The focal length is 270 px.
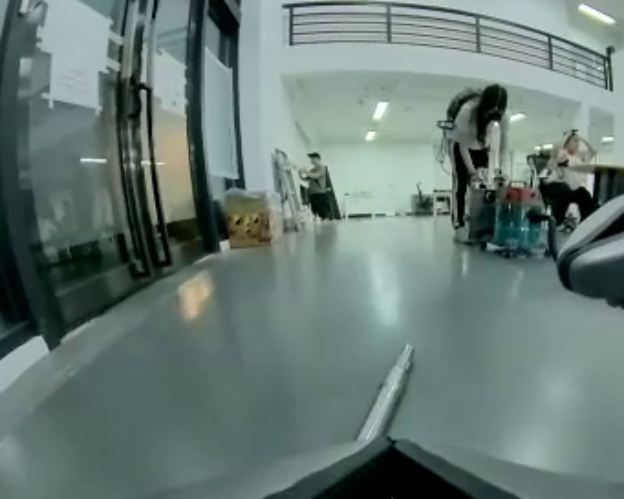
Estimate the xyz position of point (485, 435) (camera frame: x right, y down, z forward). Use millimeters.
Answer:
(264, 293, 313)

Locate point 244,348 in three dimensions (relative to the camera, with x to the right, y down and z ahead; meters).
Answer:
(-0.195, 0.265, 0.748)

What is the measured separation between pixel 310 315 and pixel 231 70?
131.50 inches

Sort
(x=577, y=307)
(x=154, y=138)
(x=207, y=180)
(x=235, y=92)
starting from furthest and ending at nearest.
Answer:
(x=235, y=92)
(x=207, y=180)
(x=154, y=138)
(x=577, y=307)

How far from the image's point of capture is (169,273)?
1.868 metres

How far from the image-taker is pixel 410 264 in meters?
1.484

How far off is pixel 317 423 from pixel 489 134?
2092mm

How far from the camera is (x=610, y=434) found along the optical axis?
0.692 ft

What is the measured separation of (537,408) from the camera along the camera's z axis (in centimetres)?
32.8

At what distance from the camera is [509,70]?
3652 mm

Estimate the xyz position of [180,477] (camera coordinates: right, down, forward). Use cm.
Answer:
(-23.1, 33.9, 34.5)

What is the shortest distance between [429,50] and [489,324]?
15.809ft

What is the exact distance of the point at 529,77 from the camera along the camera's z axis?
3610mm

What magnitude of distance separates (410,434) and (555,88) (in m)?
6.142

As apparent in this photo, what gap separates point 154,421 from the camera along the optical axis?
19.13 inches

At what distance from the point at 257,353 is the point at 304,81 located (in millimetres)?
4826

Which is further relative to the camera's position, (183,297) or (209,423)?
(183,297)

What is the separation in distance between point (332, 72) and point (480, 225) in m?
3.633

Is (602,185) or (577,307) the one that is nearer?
(577,307)

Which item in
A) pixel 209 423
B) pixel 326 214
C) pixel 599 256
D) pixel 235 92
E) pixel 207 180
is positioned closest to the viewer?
pixel 599 256

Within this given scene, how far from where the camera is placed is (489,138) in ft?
5.555

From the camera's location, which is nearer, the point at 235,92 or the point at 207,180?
the point at 207,180

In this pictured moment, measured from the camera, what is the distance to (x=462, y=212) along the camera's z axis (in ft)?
6.793
